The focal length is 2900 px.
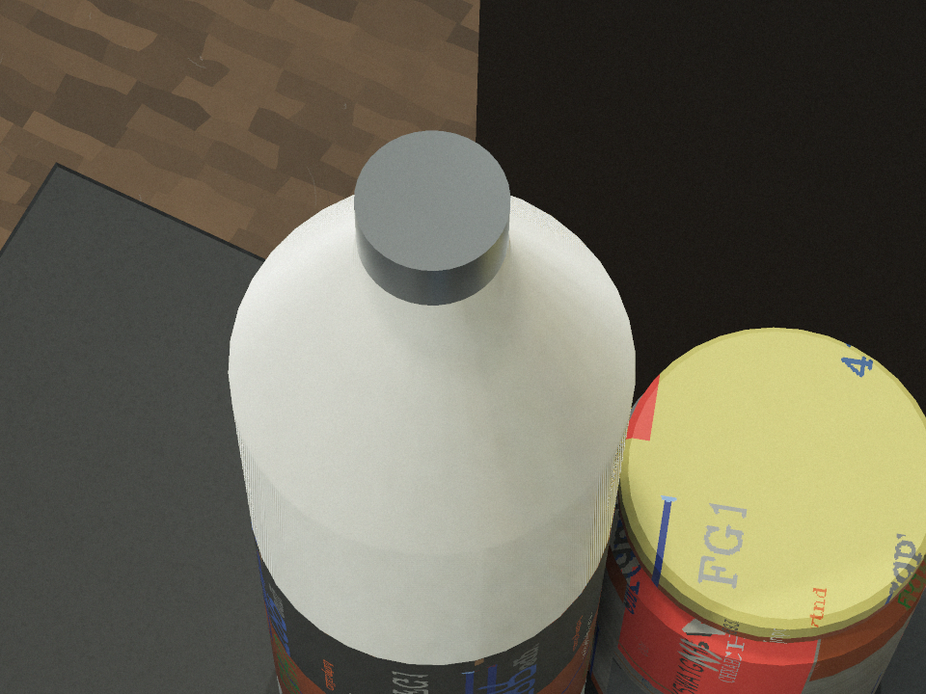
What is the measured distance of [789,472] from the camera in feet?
2.377

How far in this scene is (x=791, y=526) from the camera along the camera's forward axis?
719mm

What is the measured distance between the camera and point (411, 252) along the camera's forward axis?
0.551 m

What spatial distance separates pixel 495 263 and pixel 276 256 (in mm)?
83

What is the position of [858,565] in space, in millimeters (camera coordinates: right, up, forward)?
(97, -54, 715)

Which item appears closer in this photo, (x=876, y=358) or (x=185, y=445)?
(x=185, y=445)

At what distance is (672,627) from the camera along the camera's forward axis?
28.68 inches

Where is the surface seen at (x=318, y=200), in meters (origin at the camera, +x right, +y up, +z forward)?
(-0.094, 0.095, 1.895)

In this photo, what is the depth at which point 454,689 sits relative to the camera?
70.0cm

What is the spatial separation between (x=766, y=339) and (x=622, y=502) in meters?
0.057

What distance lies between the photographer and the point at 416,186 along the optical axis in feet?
1.825

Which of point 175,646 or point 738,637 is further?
point 175,646

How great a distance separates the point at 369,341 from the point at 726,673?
0.199 metres

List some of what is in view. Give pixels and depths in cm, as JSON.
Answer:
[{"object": "jar", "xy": [764, 523], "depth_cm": 71.9}]

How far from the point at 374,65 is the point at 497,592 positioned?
132.0 centimetres

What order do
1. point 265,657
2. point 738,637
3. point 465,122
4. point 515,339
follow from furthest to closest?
point 465,122 > point 265,657 > point 738,637 > point 515,339

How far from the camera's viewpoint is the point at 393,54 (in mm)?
1939

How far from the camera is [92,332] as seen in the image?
88.3 centimetres
